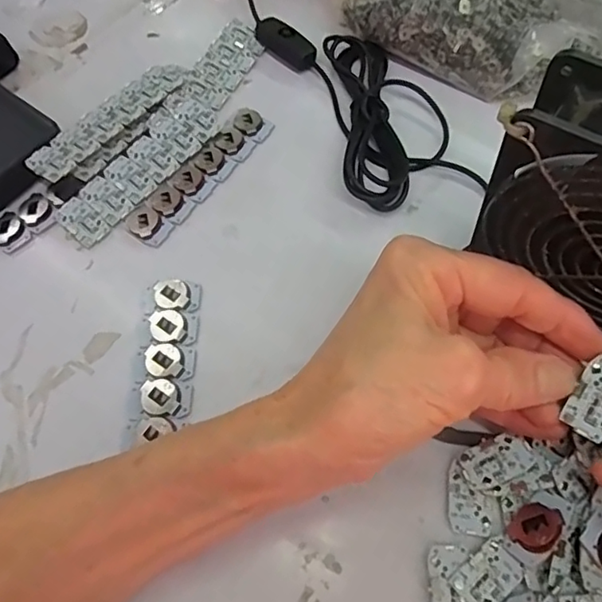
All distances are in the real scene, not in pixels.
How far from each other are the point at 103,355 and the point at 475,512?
18.9 cm

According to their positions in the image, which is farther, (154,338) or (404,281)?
(154,338)

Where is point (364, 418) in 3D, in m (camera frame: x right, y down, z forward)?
(0.020, 0.037, 0.183)

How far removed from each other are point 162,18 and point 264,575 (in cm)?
36.9

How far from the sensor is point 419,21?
1.104 ft

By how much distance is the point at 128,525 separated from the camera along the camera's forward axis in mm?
206

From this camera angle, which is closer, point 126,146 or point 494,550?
point 494,550

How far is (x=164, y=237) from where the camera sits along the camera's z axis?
0.321m

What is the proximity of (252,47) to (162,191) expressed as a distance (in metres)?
0.128

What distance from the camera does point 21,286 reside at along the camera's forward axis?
1.044ft

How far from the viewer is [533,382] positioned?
0.690 ft

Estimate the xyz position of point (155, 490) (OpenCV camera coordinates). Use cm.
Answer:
(-4.9, 6.4, 20.3)

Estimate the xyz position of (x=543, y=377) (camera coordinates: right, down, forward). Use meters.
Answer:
(0.090, 0.028, 0.212)

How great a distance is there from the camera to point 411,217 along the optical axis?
1.037ft

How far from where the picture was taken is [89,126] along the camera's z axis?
1.115 feet

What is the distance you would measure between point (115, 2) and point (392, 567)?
425mm

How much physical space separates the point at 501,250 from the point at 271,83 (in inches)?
7.88

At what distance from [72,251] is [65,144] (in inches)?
2.55

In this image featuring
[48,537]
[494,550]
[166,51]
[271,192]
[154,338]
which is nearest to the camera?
[48,537]

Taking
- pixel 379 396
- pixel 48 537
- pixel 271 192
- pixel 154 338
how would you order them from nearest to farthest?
pixel 379 396, pixel 48 537, pixel 154 338, pixel 271 192

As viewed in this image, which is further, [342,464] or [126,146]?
[126,146]

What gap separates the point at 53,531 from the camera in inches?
8.09

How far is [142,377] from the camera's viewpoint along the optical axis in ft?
0.932
